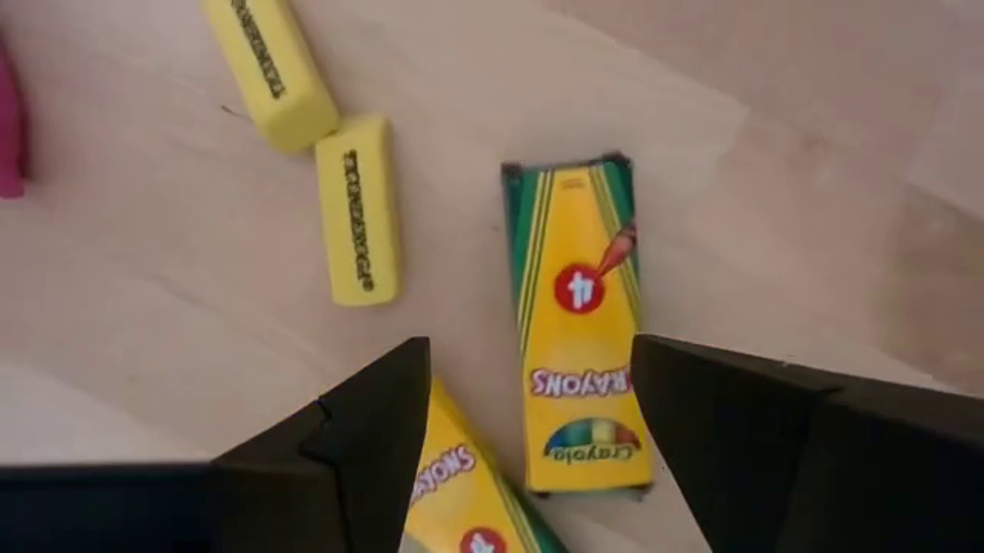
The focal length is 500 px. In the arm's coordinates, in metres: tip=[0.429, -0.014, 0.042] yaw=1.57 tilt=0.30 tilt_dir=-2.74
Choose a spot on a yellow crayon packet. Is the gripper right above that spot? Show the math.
Yellow crayon packet: pixel (577, 354)
Spot straight below the gripper: (543, 328)
Error right in the image ≈ 0.010 m
Error up in the image ≈ -0.007 m
Image right, in the arm's axes = (cos(yaw), sin(yaw)) = (cos(1.57), sin(1.57)) = (0.001, 1.000)
Image up, in the arm's axes = (-sin(yaw), cos(yaw)) = (-1.000, 0.001)
Move = error right · image right + error up · image up = 0.010 · (0.001, 1.000) + (-0.007) · (-1.000, 0.001) = (0.007, 0.010) m
Goal = tip + move = (0.429, -0.014) + (0.007, 0.010) = (0.436, -0.004) m
Length of the move = √(0.007² + 0.010²) = 0.012 m
Lined up (within 0.02 m)? 0.012 < 0.02, so yes
